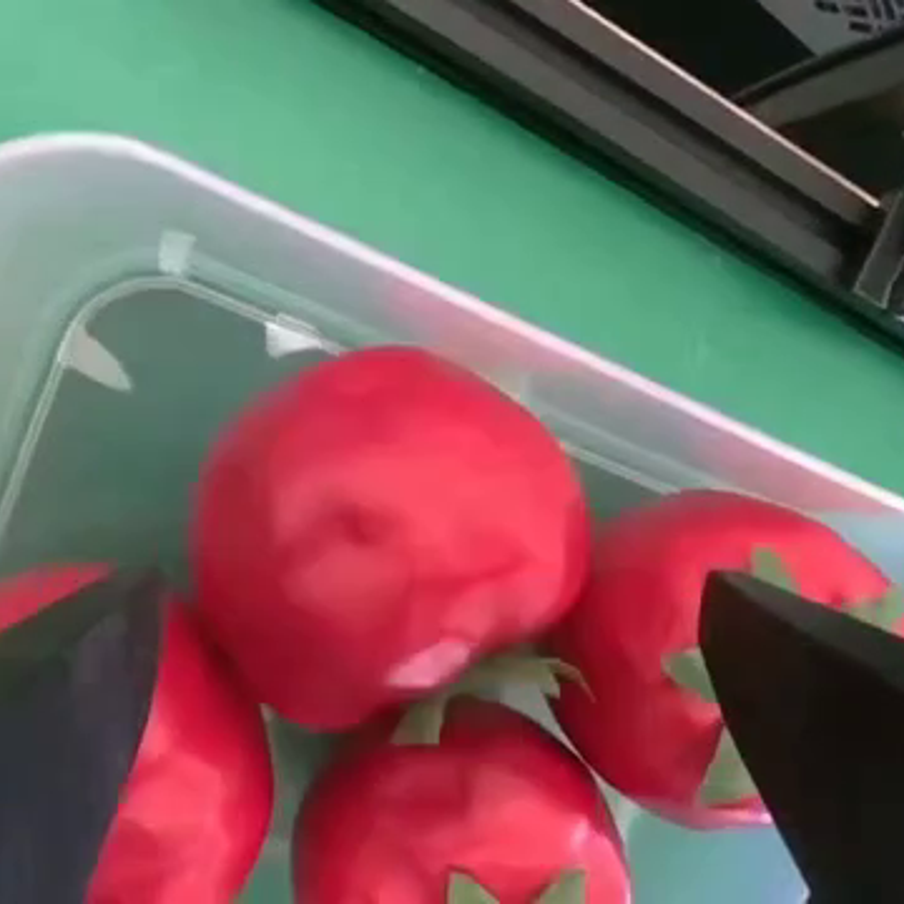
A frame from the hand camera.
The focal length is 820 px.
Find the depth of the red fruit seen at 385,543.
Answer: 4.6 in.
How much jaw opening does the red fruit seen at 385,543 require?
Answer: 2.5 in.
